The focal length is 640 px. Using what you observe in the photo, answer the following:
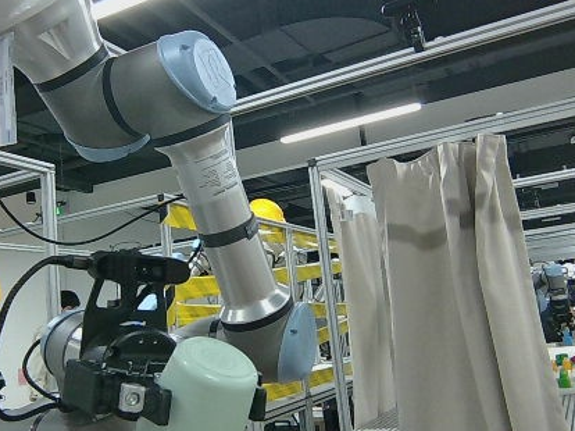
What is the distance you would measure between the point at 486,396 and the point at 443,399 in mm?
139

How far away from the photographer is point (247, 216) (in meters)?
0.891

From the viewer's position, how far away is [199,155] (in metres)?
0.851

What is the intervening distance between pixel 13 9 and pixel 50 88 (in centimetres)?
11.8

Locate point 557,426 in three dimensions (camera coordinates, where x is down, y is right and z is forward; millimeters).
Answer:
(567, 724, 1792)

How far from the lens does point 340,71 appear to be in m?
1.555

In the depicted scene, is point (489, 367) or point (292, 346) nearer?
point (292, 346)

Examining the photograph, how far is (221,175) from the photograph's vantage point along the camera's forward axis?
0.864 meters

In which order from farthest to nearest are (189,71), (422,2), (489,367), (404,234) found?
(404,234), (489,367), (422,2), (189,71)

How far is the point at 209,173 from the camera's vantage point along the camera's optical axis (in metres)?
0.857

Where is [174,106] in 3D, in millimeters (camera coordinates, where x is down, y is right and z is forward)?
(-139, -144, 812)

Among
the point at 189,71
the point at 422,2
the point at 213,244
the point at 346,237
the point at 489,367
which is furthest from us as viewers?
the point at 346,237

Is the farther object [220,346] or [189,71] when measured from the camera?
[189,71]

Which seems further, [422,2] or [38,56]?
[422,2]

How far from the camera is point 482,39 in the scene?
143.6cm

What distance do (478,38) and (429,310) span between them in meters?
0.888

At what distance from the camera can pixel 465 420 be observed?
1901mm

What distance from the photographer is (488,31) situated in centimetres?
142.8

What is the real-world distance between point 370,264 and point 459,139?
648 millimetres

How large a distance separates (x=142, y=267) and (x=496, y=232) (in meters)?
1.541

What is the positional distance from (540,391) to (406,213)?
2.097ft

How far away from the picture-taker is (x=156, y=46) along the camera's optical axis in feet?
2.723

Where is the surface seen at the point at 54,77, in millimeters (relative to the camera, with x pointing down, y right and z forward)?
(-183, -308, 829)
